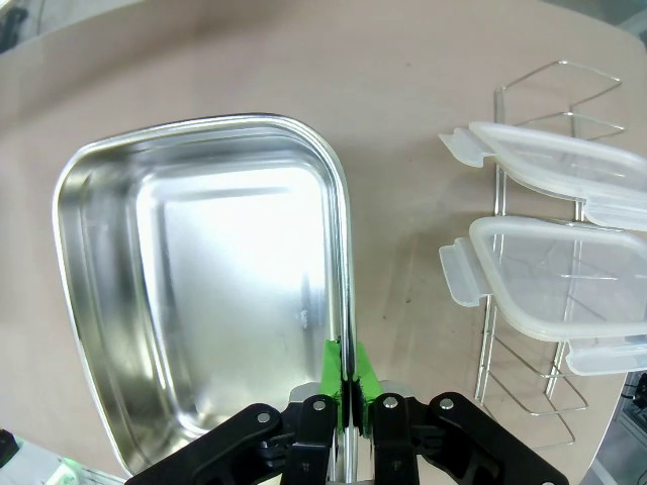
How far does the camera sit from the point at (461, 246)? 23.9 cm
How far off is the point at (43, 238) from whoever took this picture? 33.8 cm
From the camera, how far is the point at (552, 119)? 28.1 cm
Depth estimate for the point at (243, 341), please. 30.2 cm
Checking: how far is the point at (303, 209) from my camera right now? 28.2 cm
From the camera, how far is the point at (602, 60)? 26.4 cm
Quick one: depth of the point at (424, 284)? 31.6 cm
